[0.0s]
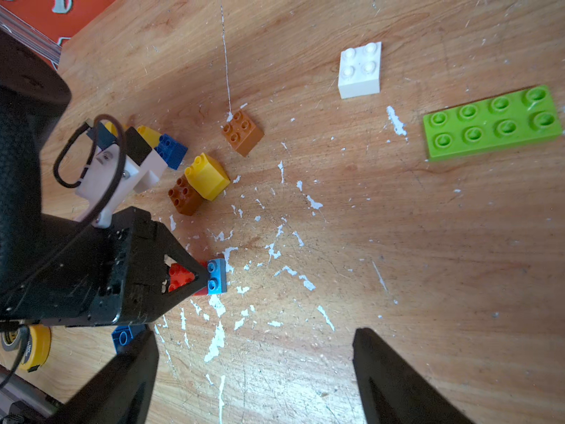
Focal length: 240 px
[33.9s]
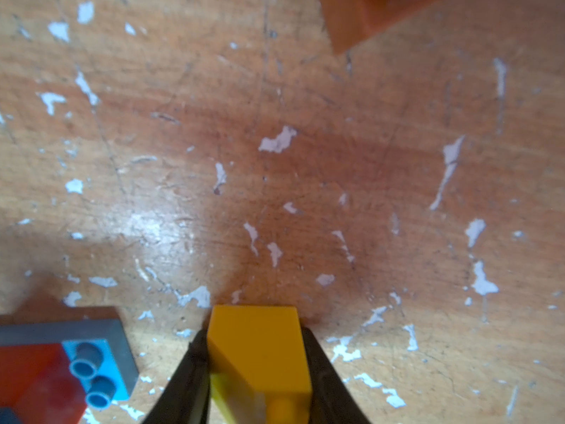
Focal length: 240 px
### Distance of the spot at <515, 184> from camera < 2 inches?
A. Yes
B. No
B

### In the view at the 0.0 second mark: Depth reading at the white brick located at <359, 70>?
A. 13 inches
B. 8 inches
B

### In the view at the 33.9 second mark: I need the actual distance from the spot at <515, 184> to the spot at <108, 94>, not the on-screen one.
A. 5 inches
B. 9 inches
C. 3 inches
A

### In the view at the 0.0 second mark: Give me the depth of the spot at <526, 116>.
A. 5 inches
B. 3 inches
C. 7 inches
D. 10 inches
C

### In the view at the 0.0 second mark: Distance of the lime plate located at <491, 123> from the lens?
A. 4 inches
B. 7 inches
B

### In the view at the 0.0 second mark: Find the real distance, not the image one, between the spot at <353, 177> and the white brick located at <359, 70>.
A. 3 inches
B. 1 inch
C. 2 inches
A

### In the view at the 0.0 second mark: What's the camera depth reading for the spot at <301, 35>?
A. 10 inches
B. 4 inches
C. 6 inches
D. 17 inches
A

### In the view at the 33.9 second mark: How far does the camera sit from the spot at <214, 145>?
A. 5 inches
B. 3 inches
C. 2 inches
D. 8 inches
B

